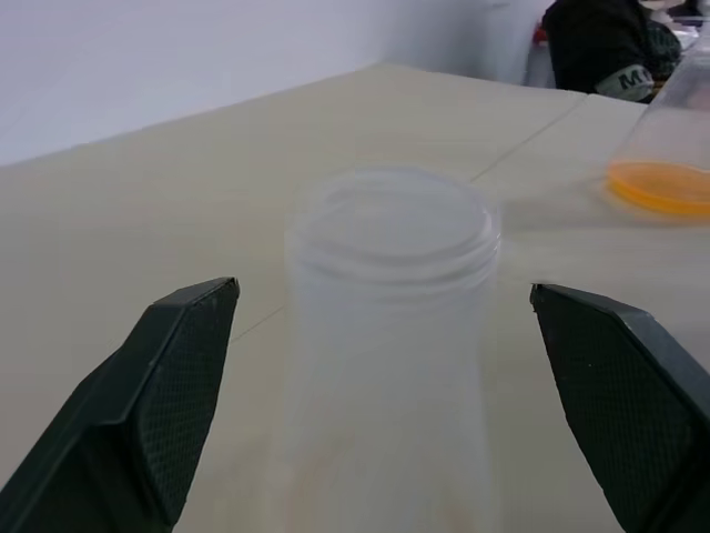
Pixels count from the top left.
Find the distance between pixel column 212, row 344 and the camera. Measure in cm. Reply in plain English.
From the viewpoint of this photo, pixel column 212, row 344 is 8.5 cm away.
Let me know the depth of pixel column 143, row 126. Measure in cm. Reply in plain English.
The z-distance from the camera to pixel column 143, row 126 is 53.0 cm.
the camera and pixel column 60, row 150 less than 60 cm apart? Reply YES or NO.
YES.
Range to pixel column 140, row 322, in cm? Reply in plain English.
The distance from the camera to pixel column 140, row 322 is 7.0 cm.
How far back from the lens is pixel column 548, row 290, in cm? Reply in plain English.
The depth of pixel column 548, row 290 is 9.6 cm.
What's the distance to pixel column 173, row 383 from the camera position, in cm? Reply in plain English.
Pixel column 173, row 383 sits 6.6 cm from the camera.
